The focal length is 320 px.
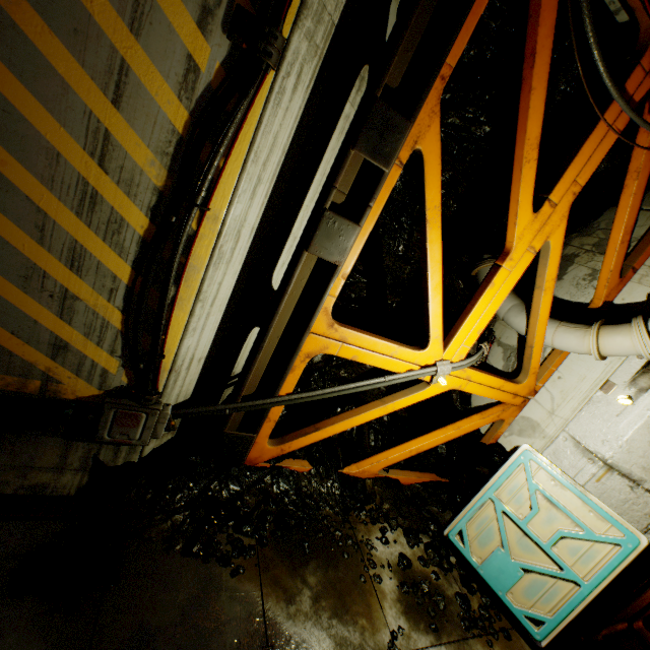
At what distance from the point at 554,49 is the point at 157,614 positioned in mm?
7050

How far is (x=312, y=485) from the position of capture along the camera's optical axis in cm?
496

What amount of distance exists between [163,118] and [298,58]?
121 cm

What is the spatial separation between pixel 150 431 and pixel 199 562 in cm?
149

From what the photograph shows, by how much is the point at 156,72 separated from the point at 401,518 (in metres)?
6.24

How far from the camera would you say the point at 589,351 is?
15.8 feet

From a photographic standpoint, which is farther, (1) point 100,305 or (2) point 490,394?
(2) point 490,394

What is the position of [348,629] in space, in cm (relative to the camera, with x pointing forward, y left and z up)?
(356, -26, -333)

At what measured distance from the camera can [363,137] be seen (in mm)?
3010

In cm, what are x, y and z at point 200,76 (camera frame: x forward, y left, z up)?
(251, 96, 191)

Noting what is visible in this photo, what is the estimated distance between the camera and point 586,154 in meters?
3.87

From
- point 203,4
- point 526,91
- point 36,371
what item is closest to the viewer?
point 203,4

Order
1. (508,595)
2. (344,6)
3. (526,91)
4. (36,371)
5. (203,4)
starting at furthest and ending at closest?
1. (508,595)
2. (526,91)
3. (36,371)
4. (344,6)
5. (203,4)

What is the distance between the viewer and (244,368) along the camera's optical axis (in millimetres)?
4008

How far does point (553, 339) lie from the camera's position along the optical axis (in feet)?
16.9

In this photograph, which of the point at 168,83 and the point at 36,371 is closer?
the point at 168,83

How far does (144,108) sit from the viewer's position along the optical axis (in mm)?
2496

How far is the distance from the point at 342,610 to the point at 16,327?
446cm

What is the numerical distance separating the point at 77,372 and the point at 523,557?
6171mm

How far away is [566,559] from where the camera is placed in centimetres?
435

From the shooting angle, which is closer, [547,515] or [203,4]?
[203,4]

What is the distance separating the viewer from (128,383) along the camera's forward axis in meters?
3.50

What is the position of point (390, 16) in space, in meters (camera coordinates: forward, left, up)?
(3.42, -0.69, 3.24)
